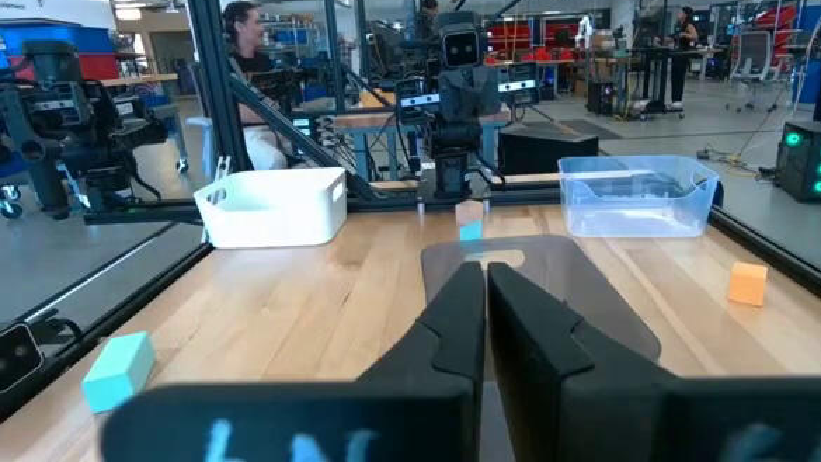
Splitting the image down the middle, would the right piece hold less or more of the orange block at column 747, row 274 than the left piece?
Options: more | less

more

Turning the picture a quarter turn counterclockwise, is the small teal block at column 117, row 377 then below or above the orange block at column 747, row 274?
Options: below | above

below

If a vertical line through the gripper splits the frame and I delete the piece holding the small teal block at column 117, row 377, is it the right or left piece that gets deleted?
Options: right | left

left

